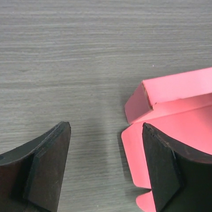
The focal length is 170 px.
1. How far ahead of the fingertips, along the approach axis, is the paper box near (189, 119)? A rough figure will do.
5 cm.
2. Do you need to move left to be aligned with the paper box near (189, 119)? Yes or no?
No.
